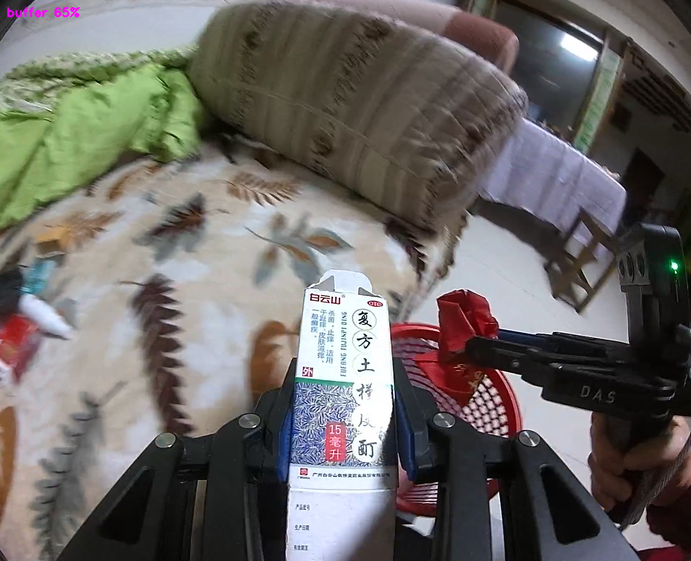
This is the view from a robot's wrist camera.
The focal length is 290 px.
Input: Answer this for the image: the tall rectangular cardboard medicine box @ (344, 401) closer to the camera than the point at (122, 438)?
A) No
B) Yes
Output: B
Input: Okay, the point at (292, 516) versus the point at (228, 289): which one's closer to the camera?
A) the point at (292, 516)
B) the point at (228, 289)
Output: A
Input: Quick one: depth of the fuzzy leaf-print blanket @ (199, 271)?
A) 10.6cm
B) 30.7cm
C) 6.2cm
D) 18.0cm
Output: B
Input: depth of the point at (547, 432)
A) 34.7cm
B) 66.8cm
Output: B
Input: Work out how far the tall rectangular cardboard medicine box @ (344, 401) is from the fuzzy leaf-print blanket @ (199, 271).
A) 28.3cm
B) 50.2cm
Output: A
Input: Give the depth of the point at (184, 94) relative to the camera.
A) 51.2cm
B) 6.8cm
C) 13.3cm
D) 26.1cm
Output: A
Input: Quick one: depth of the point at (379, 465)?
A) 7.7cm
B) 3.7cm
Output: A
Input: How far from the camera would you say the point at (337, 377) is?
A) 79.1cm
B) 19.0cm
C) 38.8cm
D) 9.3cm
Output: D
